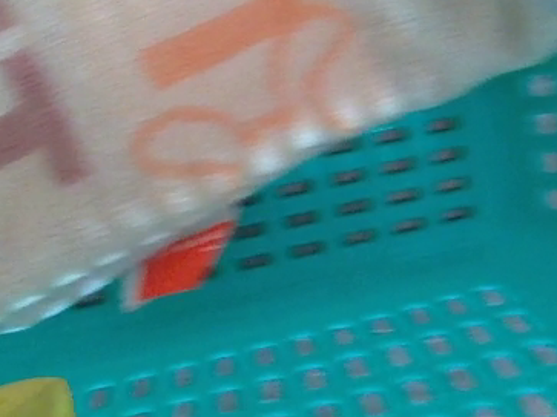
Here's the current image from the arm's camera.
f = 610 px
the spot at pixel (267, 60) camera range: 0.143 m.
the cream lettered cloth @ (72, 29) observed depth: 0.137 m.
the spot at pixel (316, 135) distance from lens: 0.146 m.
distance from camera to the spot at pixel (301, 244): 0.175 m.
